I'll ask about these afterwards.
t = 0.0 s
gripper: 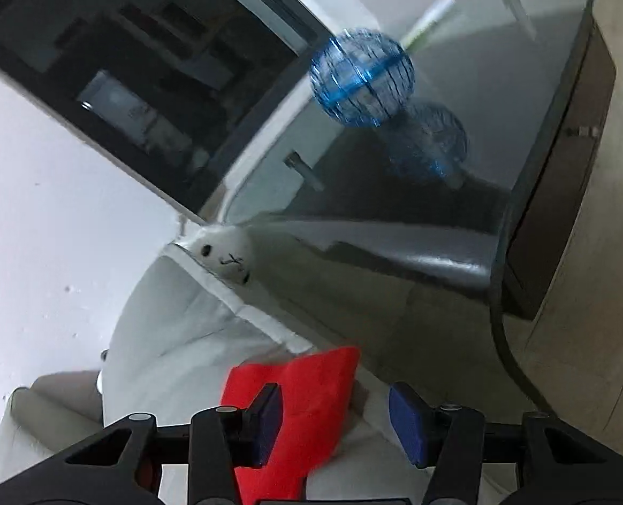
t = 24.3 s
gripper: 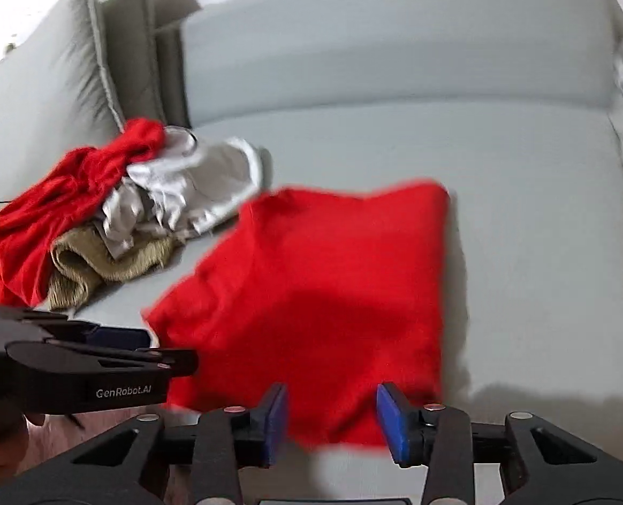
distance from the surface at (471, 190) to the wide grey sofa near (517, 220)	6.8 centimetres
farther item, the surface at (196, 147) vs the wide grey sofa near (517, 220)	the surface at (196, 147)
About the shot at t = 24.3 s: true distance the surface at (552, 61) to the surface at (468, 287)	47.1 centimetres
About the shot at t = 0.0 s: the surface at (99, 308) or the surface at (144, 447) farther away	the surface at (99, 308)
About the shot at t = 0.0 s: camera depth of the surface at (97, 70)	53.7 centimetres
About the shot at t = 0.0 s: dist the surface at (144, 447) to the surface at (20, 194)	55.1 centimetres
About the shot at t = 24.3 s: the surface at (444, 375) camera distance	24.0 centimetres
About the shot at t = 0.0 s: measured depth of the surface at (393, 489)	16.3 centimetres
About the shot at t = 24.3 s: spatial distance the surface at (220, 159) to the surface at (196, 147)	3.8 centimetres
